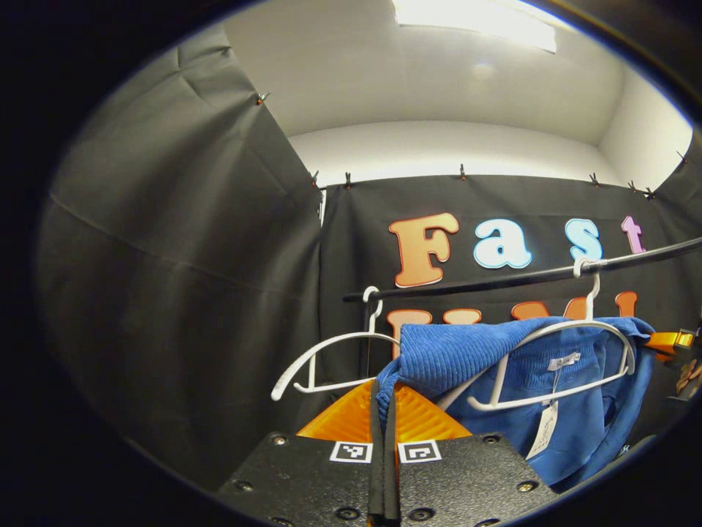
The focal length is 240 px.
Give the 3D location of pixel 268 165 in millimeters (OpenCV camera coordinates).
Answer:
(-284, -365, 685)

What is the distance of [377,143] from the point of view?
6.240 feet

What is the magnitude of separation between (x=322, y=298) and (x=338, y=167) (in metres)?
1.454

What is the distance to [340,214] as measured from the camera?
1.132 m

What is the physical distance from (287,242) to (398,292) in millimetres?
585

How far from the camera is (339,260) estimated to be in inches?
40.37

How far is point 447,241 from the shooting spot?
2.867ft

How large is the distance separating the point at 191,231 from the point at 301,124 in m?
2.486

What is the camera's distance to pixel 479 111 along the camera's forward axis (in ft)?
5.537

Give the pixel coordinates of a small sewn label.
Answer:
(564, 361)

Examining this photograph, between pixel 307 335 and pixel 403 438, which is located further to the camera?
pixel 307 335

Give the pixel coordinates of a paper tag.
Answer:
(545, 430)

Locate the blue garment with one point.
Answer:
(474, 351)

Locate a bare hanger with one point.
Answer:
(333,339)

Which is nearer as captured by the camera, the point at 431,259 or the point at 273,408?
the point at 273,408

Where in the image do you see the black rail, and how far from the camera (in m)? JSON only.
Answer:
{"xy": [548, 274], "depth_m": 0.220}

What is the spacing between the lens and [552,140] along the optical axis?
1415 millimetres

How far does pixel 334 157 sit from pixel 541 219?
1810 mm

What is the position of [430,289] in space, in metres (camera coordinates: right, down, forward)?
(0.120, 0.045, 0.339)

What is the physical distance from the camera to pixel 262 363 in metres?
0.612

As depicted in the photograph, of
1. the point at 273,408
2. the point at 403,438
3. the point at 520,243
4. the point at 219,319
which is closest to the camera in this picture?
the point at 403,438

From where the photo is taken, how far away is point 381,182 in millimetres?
1137
